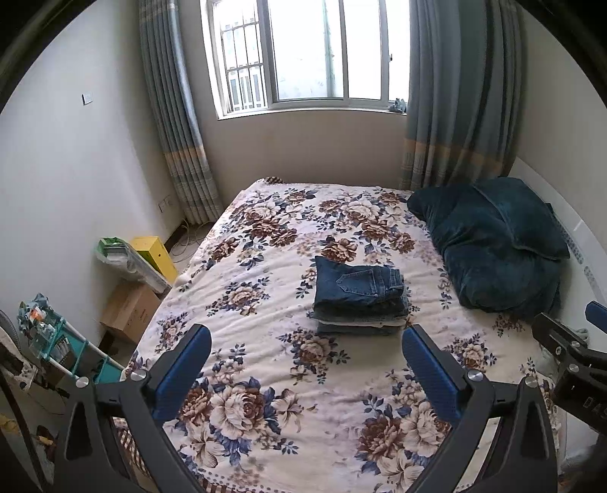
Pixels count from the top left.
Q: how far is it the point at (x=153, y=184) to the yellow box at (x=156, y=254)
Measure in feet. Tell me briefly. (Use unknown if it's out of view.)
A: Estimated: 2.2 feet.
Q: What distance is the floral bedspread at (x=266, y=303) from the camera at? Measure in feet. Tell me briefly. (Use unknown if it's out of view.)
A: Roughly 2.9 feet.
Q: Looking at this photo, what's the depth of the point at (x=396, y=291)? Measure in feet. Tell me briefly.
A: Somewhere near 2.2 feet.
